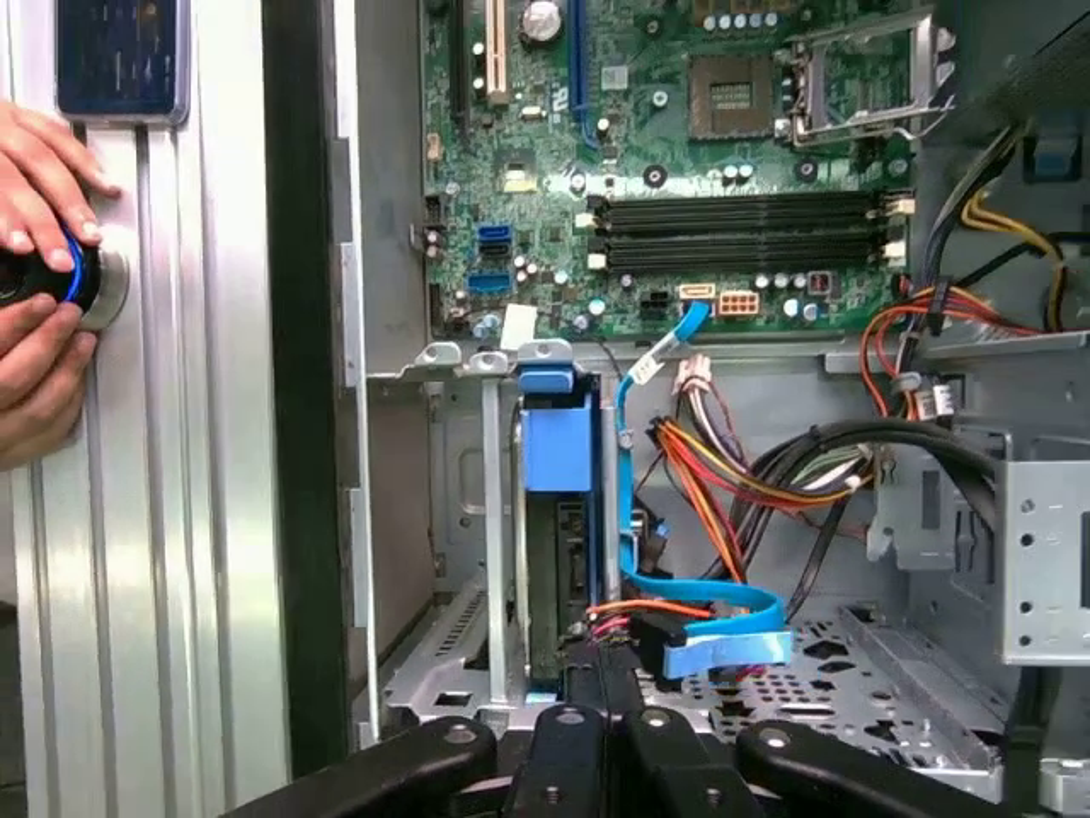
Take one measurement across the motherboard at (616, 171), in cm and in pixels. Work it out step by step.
Actual span ≈ 24.6 cm
Opposite edges: (424, 171), (912, 171)
Span in pixels = 912 - 424 = 488 px
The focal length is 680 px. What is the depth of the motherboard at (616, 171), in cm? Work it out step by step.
Depth = focal length × actual span / span in pixels = 680 × 24.6 / 488 = 34.3 cm
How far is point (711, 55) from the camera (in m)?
0.335
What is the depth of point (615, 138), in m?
0.344
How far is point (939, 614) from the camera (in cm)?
31.2
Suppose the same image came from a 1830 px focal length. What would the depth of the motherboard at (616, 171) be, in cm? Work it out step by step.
Depth = focal length × actual span / span in pixels = 1830 × 24.6 / 488 = 92.2 cm
